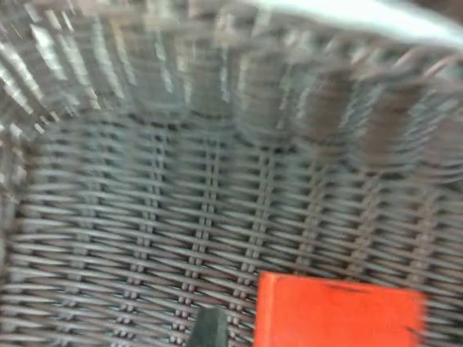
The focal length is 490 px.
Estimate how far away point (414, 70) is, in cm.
15.0
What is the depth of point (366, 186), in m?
0.199
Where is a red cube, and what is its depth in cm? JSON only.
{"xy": [337, 332], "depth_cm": 15.1}
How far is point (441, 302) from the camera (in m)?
0.196
